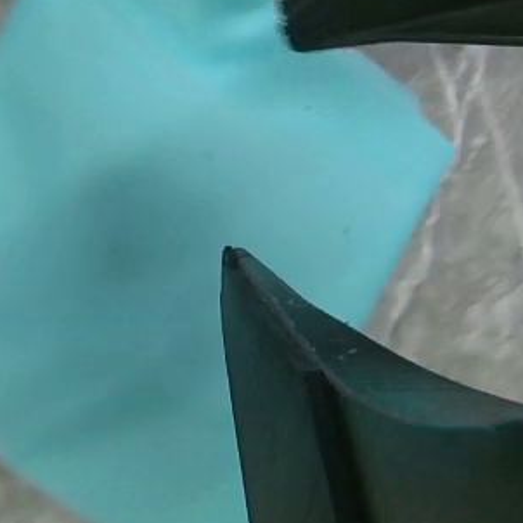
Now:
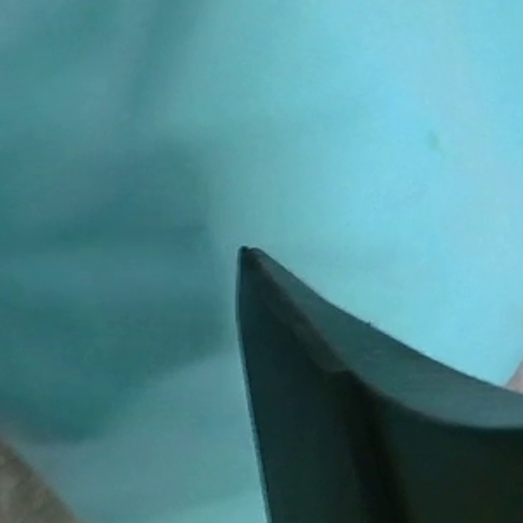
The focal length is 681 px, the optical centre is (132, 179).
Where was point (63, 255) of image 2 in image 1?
out of view
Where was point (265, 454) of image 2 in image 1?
on the gripper
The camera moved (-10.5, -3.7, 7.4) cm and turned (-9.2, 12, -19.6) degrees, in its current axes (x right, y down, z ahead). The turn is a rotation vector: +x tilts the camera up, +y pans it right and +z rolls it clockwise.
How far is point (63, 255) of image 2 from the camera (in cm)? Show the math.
In image 1: out of view, so can't triangulate
Estimated depth ≈ 15.7 cm
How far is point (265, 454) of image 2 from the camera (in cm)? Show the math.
In image 1: it moves with the camera, so can't triangulate
Estimated depth ≈ 12.0 cm
